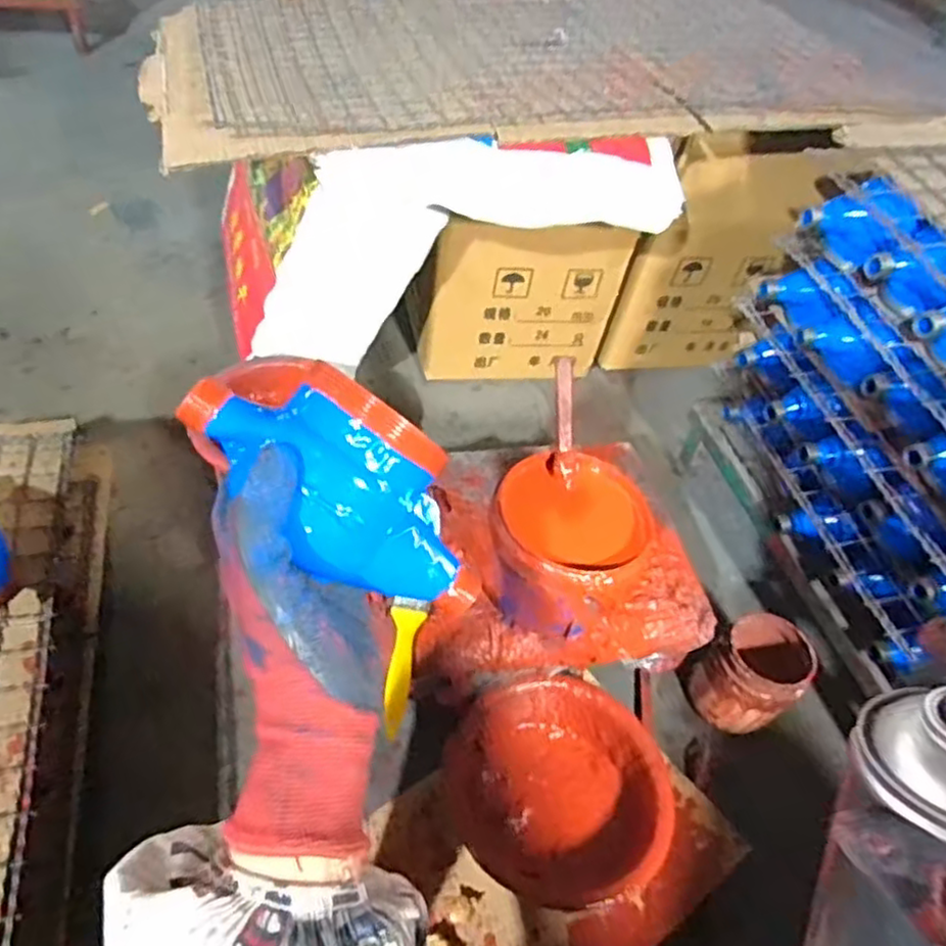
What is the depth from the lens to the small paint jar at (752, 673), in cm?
82.7
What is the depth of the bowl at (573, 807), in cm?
74.1
